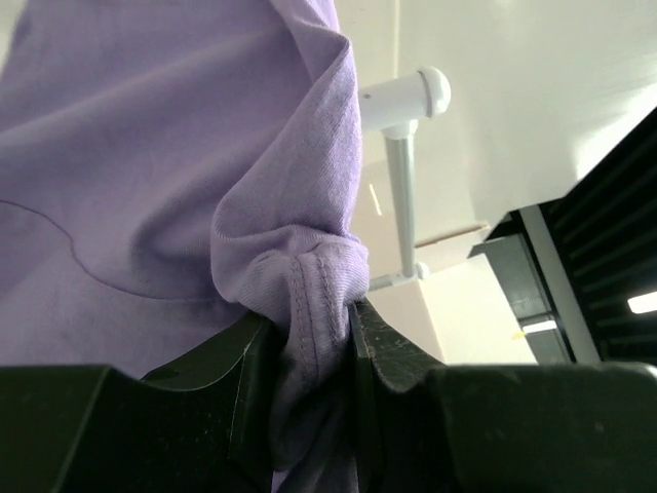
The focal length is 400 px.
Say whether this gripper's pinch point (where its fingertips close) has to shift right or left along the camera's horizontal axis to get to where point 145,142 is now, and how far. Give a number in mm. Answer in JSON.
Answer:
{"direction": "left", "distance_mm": 73}

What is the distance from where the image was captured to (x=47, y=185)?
0.561 ft

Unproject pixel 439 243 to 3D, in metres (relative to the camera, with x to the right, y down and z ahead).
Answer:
(0.447, -0.035, 1.657)

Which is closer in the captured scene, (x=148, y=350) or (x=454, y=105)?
(x=148, y=350)

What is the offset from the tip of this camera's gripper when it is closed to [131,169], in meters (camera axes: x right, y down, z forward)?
(-0.079, -0.051, 0.020)

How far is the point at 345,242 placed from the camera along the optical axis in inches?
4.55

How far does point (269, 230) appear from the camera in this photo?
0.123m

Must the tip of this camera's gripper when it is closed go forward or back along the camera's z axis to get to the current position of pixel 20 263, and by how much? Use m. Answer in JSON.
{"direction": "forward", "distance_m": 0.020}

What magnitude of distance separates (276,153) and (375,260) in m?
0.730

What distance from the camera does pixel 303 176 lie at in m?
0.119

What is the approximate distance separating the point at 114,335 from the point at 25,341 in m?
0.038

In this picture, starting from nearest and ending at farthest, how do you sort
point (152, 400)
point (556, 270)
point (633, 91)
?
point (152, 400), point (633, 91), point (556, 270)

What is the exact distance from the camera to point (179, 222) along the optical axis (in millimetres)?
152

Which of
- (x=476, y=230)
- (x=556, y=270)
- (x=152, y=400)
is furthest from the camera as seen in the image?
(x=556, y=270)

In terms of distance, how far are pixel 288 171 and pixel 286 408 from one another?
0.067 metres

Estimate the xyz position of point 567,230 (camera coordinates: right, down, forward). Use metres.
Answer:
(2.121, -0.196, 3.585)

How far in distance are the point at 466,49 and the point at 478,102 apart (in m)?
0.169

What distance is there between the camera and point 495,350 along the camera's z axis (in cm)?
195.4

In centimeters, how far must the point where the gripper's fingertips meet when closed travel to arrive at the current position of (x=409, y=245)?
37.9

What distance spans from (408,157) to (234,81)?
16.6cm

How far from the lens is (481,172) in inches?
43.88

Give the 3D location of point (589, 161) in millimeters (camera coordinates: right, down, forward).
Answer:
(798, -280, 1228)

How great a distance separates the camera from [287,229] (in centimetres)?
11.8

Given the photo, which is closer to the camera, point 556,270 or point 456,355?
point 456,355

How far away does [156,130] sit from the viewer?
16.9 centimetres

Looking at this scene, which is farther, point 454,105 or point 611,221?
point 611,221

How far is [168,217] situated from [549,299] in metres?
4.234
